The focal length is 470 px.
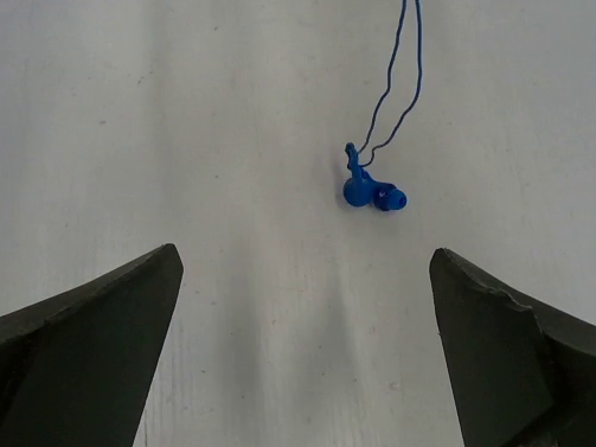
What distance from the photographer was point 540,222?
11.09 inches

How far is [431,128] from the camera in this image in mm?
289

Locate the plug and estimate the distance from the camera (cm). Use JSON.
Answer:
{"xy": [373, 193], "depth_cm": 26.8}

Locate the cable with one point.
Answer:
[397,39]

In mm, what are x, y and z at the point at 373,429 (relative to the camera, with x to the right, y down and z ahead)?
(41, 110, 248)

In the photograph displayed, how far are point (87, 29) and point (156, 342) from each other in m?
0.232

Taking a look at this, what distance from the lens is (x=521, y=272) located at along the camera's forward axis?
0.898 feet

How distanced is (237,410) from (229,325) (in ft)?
0.143

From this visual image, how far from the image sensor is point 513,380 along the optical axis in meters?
0.085

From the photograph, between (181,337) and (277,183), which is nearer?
(181,337)

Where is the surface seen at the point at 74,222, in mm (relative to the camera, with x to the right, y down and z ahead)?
(-122, -1, 259)

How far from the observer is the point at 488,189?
0.930 ft

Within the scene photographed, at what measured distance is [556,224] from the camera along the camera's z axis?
282 millimetres

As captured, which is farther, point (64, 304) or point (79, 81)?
point (79, 81)

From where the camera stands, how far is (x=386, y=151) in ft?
0.929

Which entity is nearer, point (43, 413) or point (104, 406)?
point (43, 413)

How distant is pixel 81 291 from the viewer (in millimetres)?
107

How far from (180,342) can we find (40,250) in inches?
3.52

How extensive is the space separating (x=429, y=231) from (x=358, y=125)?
0.079 meters
